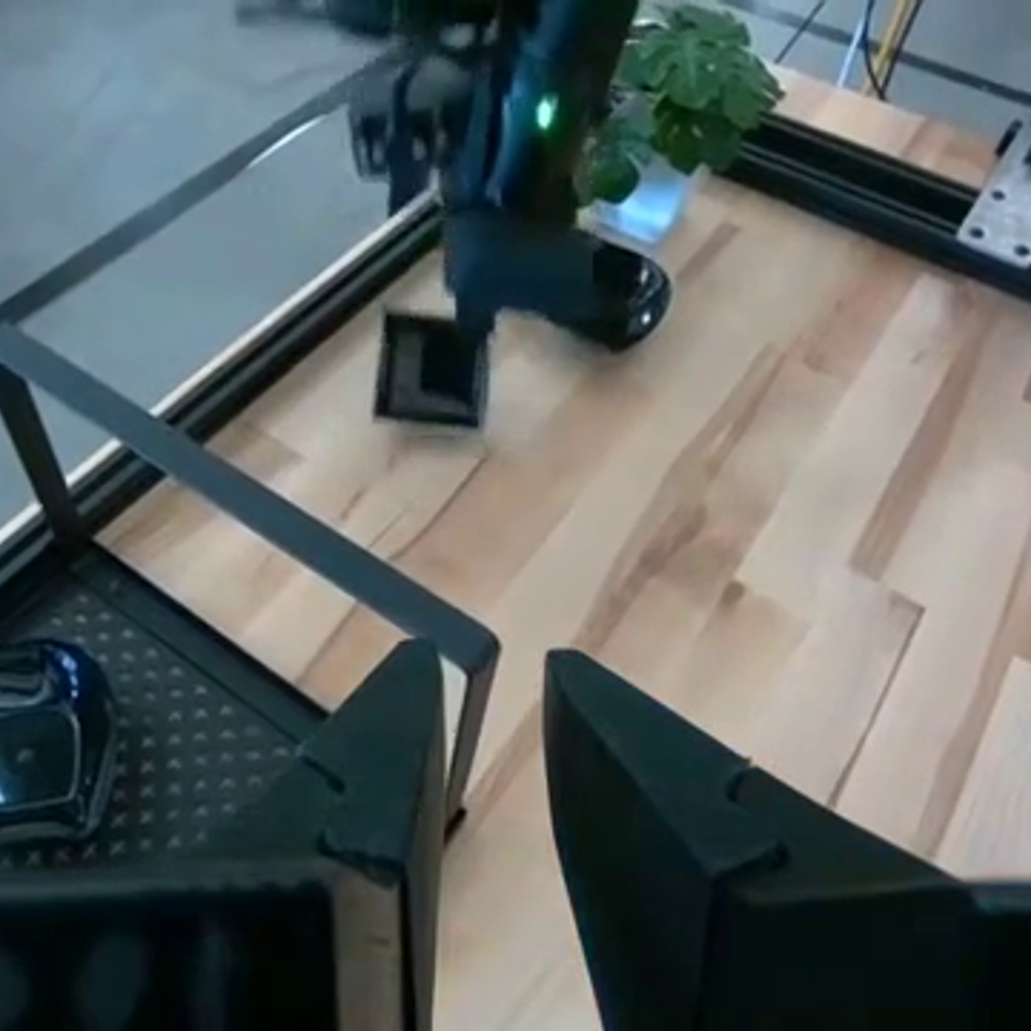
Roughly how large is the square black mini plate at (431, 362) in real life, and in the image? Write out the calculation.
Real size: about 6.1 cm
Edge pixels: (379, 364), (484, 377)
Size in the image = sqrt((484 - 379)^2 + (377 - 364)^2) = 106 px
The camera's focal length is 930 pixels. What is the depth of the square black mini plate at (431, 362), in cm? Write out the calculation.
Depth = focal length * real size / size in the image = 930 * 6.1 / 106 = 53.5 cm
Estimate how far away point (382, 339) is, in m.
0.546
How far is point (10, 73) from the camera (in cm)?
234.0
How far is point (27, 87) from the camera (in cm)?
230.7
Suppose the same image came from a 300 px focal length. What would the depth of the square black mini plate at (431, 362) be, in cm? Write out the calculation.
Depth = focal length * real size / size in the image = 300 * 6.1 / 106 = 17.3 cm
